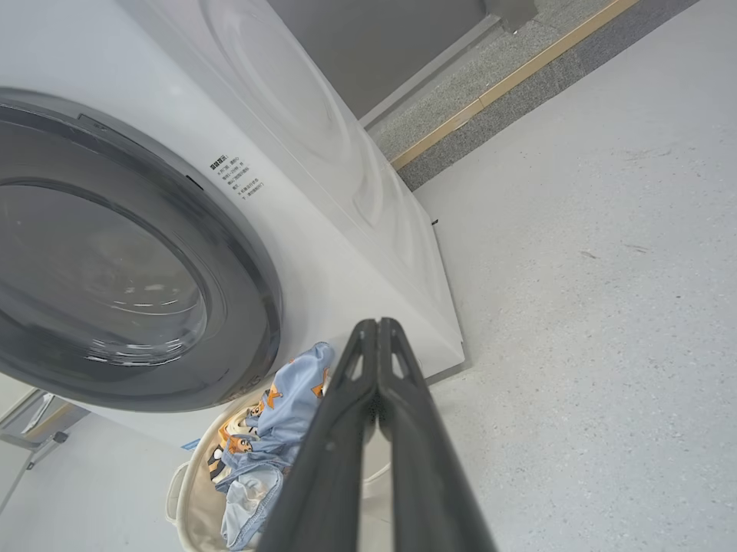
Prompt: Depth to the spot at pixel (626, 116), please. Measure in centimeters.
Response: 75.1 cm

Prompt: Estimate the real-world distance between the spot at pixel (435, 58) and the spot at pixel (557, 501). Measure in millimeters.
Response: 1233 mm

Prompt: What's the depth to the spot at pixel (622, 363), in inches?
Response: 18.9 in

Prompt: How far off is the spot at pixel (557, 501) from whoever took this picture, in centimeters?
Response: 43.4 cm

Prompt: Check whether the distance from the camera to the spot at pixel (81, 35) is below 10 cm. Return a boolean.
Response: False

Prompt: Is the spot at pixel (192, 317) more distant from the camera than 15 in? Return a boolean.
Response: True

